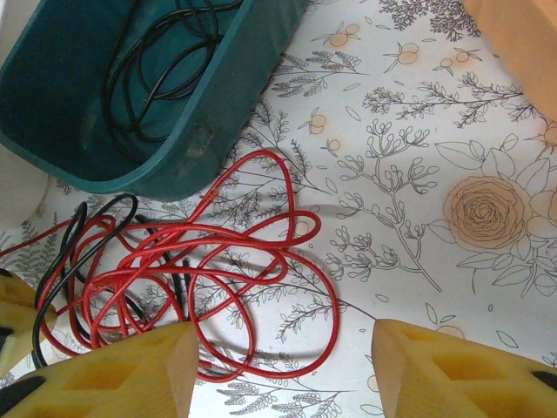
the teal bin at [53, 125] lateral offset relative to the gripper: Left by 17 cm
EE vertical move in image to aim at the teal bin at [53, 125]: Up
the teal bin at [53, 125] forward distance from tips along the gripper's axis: 18 cm
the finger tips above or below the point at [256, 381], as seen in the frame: Above
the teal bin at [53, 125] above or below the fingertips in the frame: Above
